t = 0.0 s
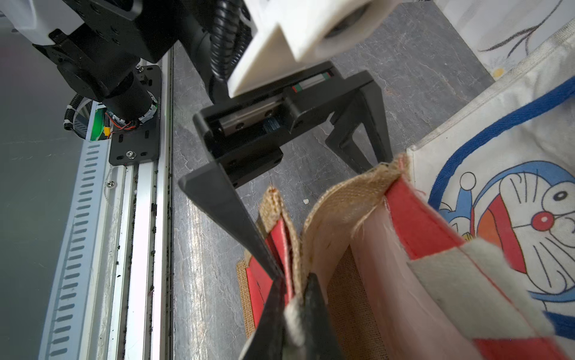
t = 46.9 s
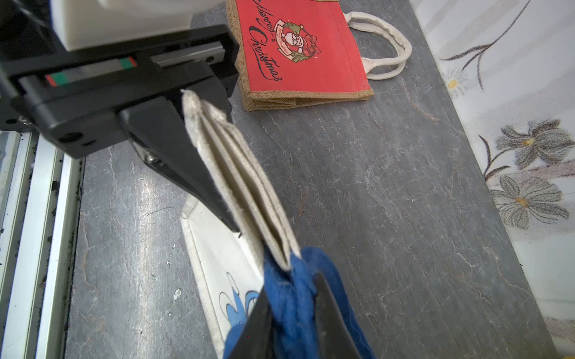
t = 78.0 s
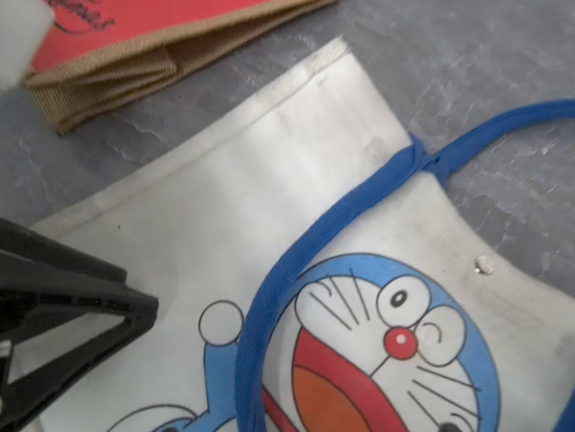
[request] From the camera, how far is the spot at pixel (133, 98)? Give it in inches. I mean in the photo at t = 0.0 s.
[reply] 12.8 inches
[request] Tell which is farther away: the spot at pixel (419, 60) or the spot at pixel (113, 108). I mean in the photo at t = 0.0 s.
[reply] the spot at pixel (419, 60)
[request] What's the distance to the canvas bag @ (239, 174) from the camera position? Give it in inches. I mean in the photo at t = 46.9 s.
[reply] 3.5 inches
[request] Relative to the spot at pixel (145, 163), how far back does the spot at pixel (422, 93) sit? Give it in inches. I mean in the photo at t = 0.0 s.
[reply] 4.1 inches
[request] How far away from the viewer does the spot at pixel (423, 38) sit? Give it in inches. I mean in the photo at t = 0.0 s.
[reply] 20.5 inches
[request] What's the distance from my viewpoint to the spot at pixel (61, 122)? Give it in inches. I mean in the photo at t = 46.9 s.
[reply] 3.2 inches
